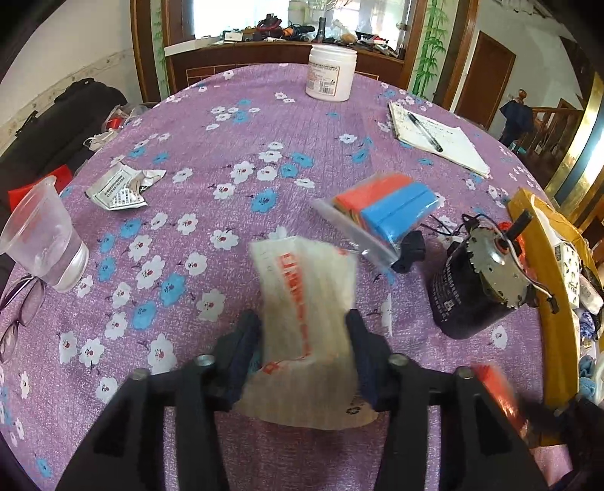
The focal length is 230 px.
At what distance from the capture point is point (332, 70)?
0.300m

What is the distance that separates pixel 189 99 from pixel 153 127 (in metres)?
0.106

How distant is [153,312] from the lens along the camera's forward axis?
0.400ft

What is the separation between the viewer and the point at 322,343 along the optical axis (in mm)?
102

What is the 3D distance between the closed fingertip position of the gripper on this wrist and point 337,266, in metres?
0.035

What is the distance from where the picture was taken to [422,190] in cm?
16.2

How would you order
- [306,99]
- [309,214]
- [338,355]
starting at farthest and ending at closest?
[306,99] > [309,214] > [338,355]

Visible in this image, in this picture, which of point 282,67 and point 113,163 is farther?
point 282,67

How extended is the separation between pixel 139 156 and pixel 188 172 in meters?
0.103

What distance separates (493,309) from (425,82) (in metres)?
1.323

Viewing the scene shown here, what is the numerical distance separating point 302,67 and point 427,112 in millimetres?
296

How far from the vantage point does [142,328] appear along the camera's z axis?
0.115m

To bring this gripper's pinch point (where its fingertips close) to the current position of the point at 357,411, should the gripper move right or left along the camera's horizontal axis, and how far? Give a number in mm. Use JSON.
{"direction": "right", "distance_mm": 26}

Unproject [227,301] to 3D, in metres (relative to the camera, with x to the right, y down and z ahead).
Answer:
(-0.045, 0.028, 0.132)

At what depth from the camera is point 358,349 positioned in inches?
3.35

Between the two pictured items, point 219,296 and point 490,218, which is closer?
point 219,296

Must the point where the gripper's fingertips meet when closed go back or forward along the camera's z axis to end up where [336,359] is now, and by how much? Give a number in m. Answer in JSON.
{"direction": "back", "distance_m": 0.036}

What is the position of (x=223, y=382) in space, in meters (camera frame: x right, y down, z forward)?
(-0.026, 0.043, 0.067)

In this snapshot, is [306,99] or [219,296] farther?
[306,99]

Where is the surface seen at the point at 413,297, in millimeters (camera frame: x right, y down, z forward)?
(75, 29, 141)

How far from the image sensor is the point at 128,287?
0.129 metres

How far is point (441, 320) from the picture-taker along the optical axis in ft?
0.416

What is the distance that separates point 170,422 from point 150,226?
0.146 metres

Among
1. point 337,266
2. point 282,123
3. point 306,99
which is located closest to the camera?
point 337,266

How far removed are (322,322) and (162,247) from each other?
0.413 feet

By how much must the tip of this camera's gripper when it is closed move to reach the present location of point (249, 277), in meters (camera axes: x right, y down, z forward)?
(-0.032, -0.021, 0.012)

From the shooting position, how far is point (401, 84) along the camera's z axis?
790 mm
